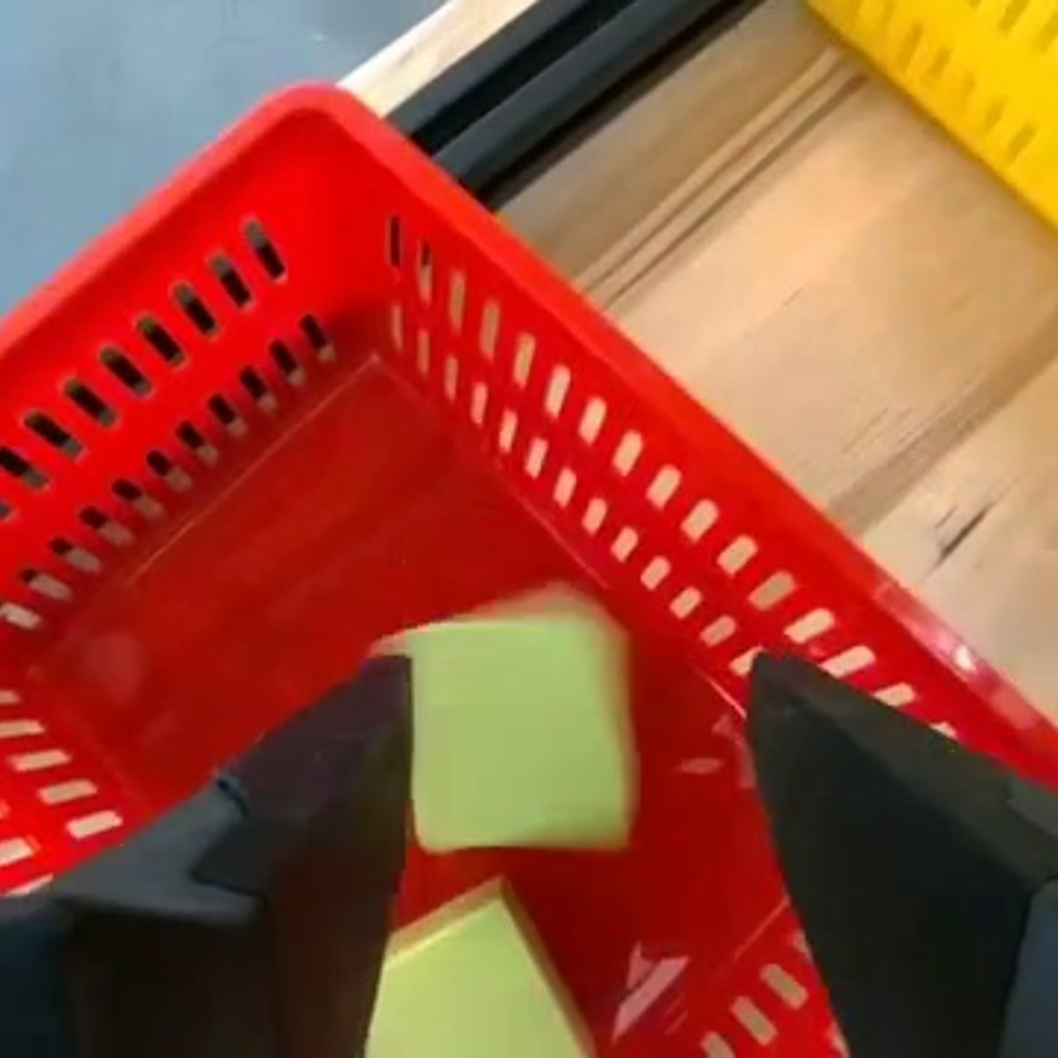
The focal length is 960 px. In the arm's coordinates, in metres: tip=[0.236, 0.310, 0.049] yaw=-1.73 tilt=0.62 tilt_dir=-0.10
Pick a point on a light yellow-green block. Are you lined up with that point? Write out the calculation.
Light yellow-green block: pixel (506, 733)
Spot straight below the gripper: (588, 715)
Offset right in the image ≈ -0.011 m
Offset up in the image ≈ -0.003 m
Image right, in the arm's axes = (cos(yaw), sin(yaw)) = (cos(-1.73), sin(-1.73)) = (-0.159, -0.987)
Image up, in the arm's axes = (-sin(yaw), cos(yaw)) = (0.987, -0.159)
Move = offset right × image right + offset up × image up = -0.011 × (-0.159, -0.987) + (-0.003) × (0.987, -0.159) = (-0.001, 0.011) m
Target = tip + move = (0.236, 0.310) + (-0.001, 0.011) = (0.235, 0.321) m
Distance to move = √((-0.001)² + 0.011²) = 0.011 m
Lined up (within 0.02 m)? 0.011 < 0.02, so yes
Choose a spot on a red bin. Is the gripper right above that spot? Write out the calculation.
Red bin: pixel (1, 589)
Spot straight below the gripper: (588, 715)
Offset right in the image ≈ -0.094 m
Offset up in the image ≈ 0.022 m
Image right, in the arm's axes = (cos(yaw), sin(yaw)) = (cos(-1.73), sin(-1.73)) = (-0.159, -0.987)
Image up, in the arm's axes = (-sin(yaw), cos(yaw)) = (0.987, -0.159)
Move = offset right × image right + offset up × image up = -0.094 × (-0.159, -0.987) + 0.022 × (0.987, -0.159) = (0.037, 0.089) m
Target = tip + move = (0.236, 0.310) + (0.037, 0.089) = (0.273, 0.399) m
Distance to move = √(0.037² + 0.089²) = 0.096 m
Lined up (within 0.02 m)? 0.096 ≥ 0.02, so no
